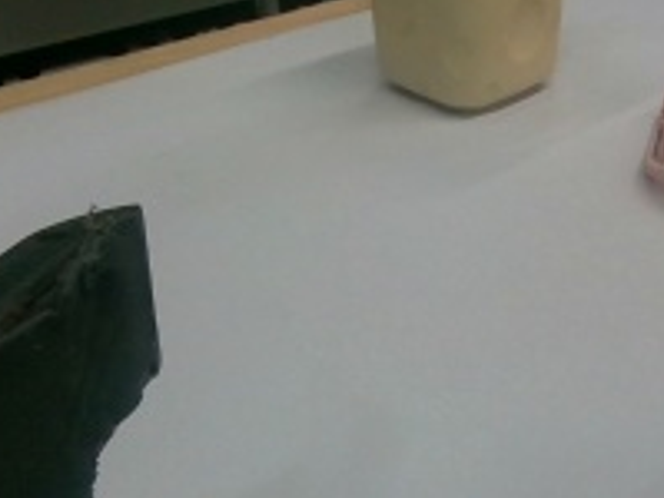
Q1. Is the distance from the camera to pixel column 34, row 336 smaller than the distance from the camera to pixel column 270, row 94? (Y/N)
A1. Y

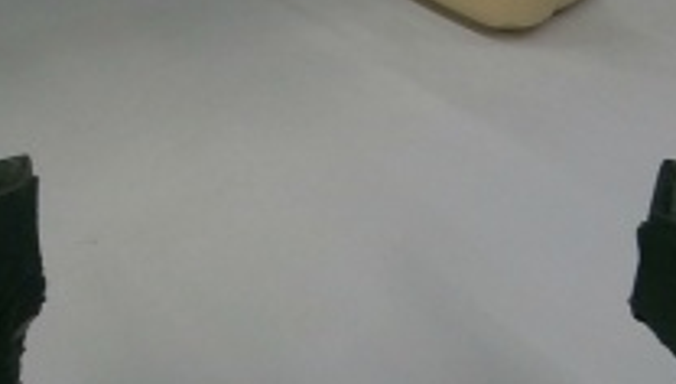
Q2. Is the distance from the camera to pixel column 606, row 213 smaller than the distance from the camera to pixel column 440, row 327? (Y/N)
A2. N

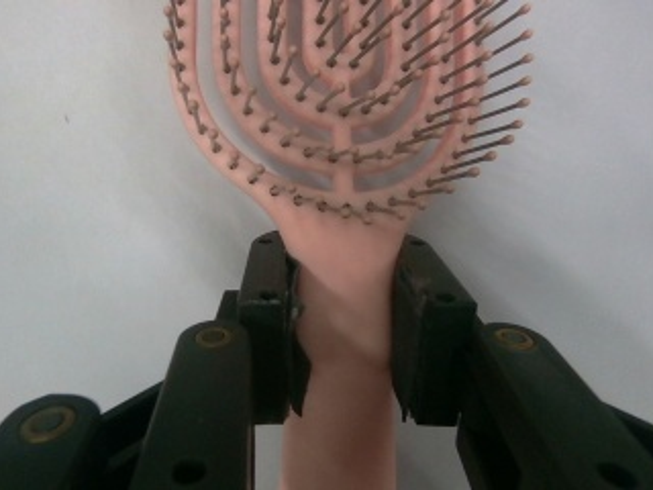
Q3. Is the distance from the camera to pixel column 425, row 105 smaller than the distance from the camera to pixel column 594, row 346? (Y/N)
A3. Y

